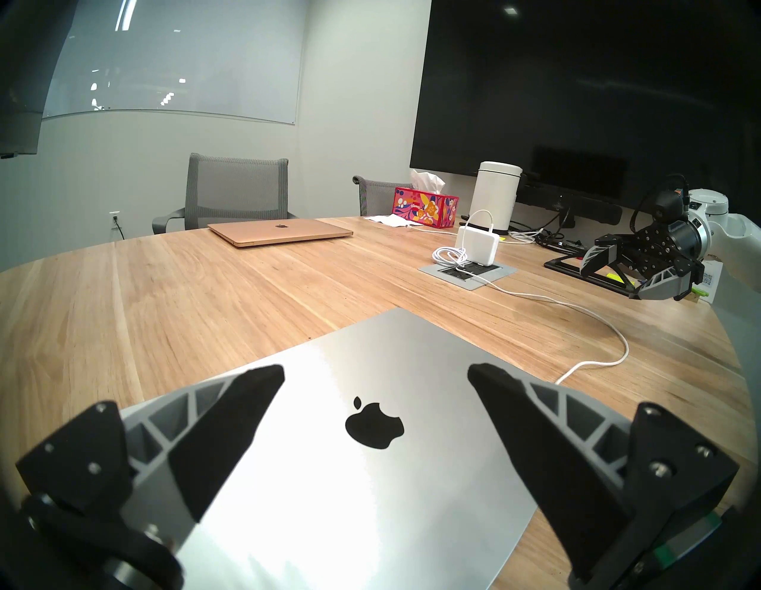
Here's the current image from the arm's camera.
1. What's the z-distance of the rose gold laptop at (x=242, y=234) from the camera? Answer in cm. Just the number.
60.3
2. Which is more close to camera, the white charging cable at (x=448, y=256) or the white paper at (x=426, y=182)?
white charging cable
